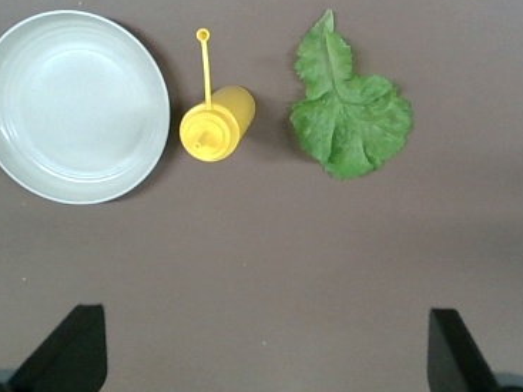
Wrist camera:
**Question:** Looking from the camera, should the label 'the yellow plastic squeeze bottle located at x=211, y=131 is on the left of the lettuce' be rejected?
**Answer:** no

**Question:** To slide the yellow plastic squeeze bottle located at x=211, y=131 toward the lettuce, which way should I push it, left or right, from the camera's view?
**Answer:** right

